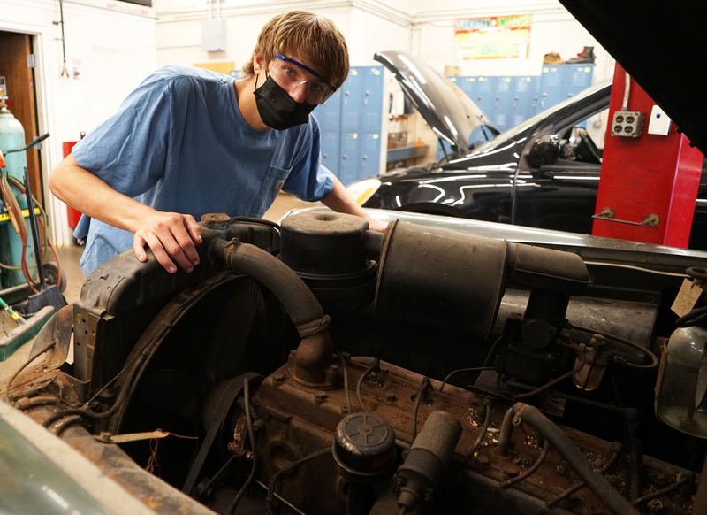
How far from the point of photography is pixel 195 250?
3.84 feet

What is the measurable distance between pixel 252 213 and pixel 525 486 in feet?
3.84

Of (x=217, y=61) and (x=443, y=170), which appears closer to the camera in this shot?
(x=443, y=170)

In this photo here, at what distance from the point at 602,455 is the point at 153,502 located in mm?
820

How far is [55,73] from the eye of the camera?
495 cm

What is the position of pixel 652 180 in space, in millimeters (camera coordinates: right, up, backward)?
(1540, 393, -2742)

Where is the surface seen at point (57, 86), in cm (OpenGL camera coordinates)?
(-278, 160, -499)

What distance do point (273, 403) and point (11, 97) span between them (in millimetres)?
5314

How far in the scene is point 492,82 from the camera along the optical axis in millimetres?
8305

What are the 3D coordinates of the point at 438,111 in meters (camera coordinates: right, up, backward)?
(0.57, 0.97, -3.56)

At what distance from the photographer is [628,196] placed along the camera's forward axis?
2.80 meters

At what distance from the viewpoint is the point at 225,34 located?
354 inches

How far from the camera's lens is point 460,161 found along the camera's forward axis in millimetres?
3689

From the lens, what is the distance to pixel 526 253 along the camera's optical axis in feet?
3.72

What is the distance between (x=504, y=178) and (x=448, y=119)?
56 centimetres

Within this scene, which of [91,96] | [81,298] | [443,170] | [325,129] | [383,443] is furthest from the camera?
[325,129]

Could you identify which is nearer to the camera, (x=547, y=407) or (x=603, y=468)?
(x=603, y=468)

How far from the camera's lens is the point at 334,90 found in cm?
152

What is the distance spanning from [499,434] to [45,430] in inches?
30.7

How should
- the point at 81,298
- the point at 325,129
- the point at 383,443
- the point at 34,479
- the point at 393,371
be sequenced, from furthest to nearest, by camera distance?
the point at 325,129 > the point at 393,371 > the point at 81,298 > the point at 383,443 > the point at 34,479

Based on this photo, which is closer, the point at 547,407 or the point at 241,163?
the point at 547,407

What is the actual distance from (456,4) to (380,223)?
9.50 metres

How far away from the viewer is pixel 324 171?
204 cm
